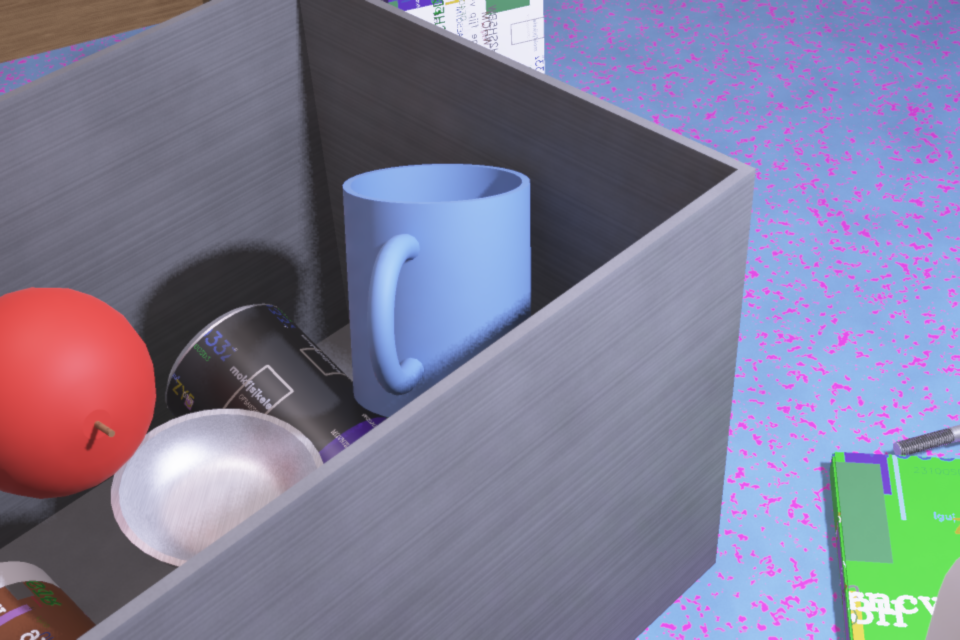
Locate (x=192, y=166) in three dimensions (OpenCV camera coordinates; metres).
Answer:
(-0.135, -0.072, 0.618)

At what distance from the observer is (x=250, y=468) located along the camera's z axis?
53.3cm

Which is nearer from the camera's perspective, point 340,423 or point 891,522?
point 340,423

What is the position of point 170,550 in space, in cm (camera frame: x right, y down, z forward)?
(-11.7, 8.7, 49.8)

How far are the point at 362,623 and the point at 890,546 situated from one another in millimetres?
289

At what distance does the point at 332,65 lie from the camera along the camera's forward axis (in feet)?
2.060

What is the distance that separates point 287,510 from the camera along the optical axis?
14.21 inches

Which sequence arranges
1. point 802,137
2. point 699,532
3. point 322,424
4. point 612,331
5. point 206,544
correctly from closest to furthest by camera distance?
1. point 612,331
2. point 206,544
3. point 322,424
4. point 699,532
5. point 802,137

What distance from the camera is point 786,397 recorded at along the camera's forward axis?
2.271 feet

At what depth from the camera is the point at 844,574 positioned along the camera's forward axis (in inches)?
23.16

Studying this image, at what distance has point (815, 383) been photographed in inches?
27.51

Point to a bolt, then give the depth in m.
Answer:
(927, 441), 0.647 m

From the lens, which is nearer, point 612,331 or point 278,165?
point 612,331

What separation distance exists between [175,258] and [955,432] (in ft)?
1.280

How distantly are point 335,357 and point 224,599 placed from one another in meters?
0.376

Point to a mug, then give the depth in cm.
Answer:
(439, 274), 50.5 cm

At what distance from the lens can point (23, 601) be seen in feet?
1.741

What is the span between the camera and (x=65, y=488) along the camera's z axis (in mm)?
481

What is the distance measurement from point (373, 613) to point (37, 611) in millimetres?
183
